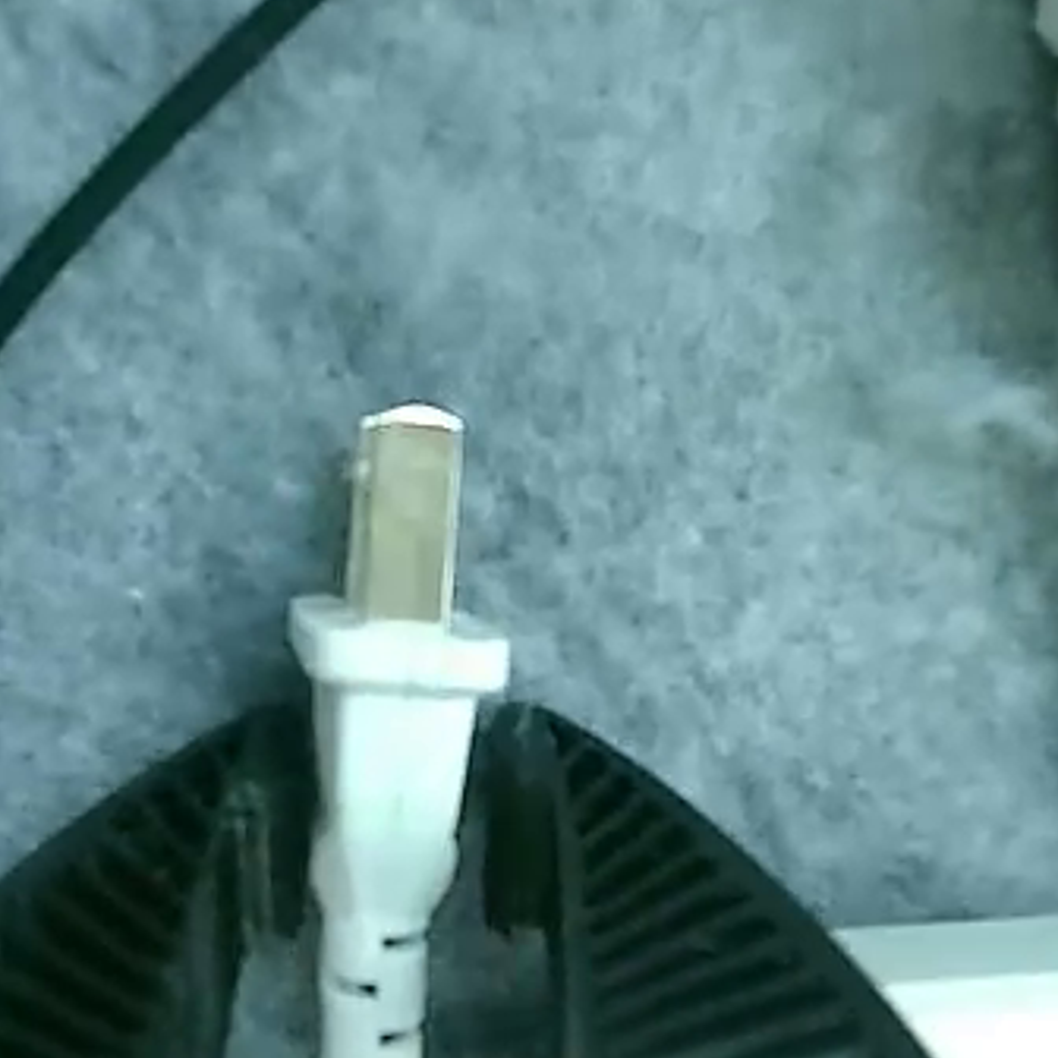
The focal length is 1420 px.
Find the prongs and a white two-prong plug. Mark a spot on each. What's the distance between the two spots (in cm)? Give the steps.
Prongs: pixel (410, 502), depth ≈ 10.6 cm
White two-prong plug: pixel (392, 817), depth ≈ 10.6 cm
Gap in the image plane ≈ 2.4 cm
Depth gap = 10.6 - 10.6 = 0.0 cm
Distance = √(gap in the image plane² + depth gap²) = √(2.4² + 0.0²) = 2.4 cm
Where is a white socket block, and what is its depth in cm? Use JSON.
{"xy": [1053, 1037], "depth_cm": 10.6}
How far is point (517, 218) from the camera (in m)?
0.117
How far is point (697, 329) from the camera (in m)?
0.119
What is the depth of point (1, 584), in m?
0.117
